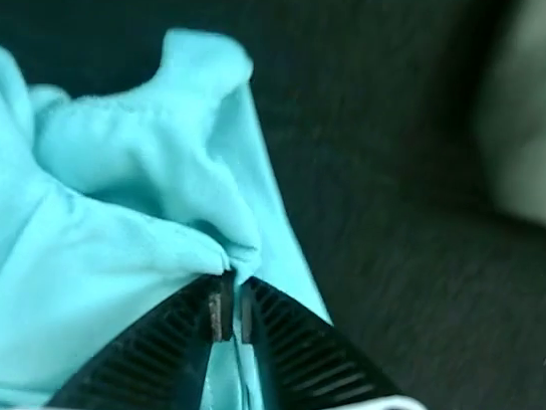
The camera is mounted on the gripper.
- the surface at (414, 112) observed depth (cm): 13
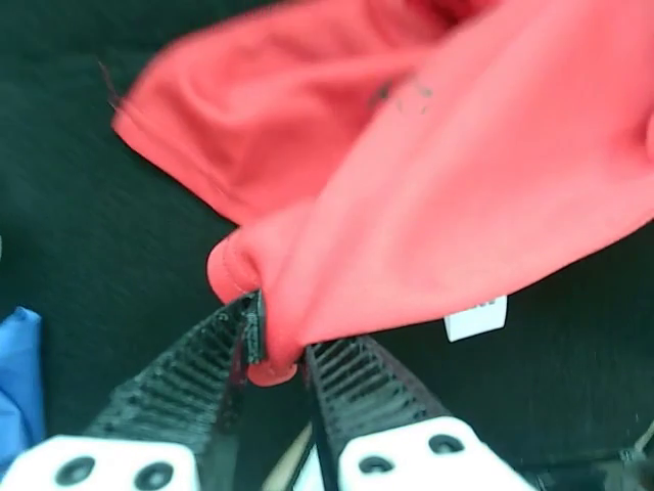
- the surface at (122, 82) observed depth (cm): 21
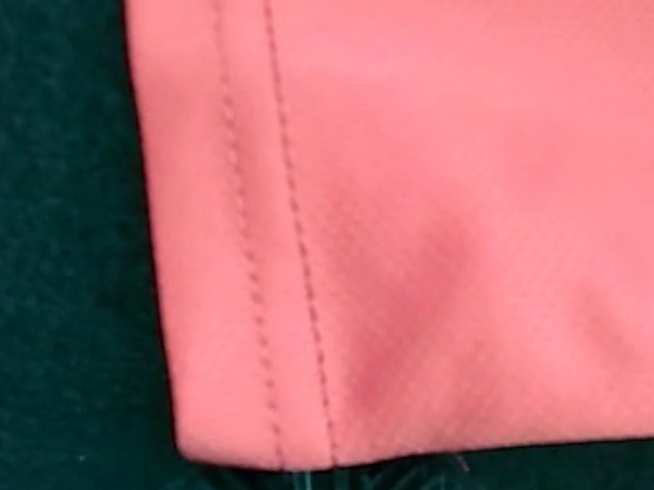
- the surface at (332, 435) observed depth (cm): 10
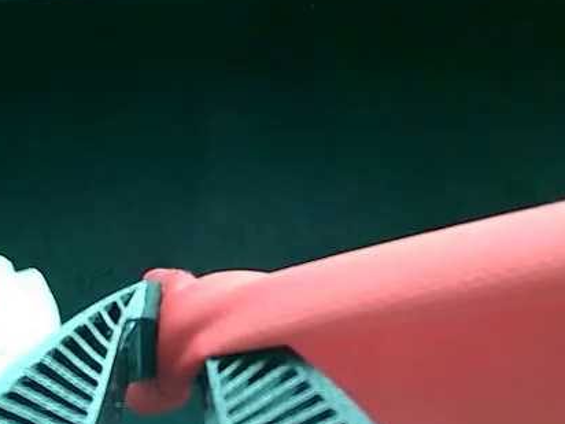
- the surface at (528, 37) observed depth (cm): 42
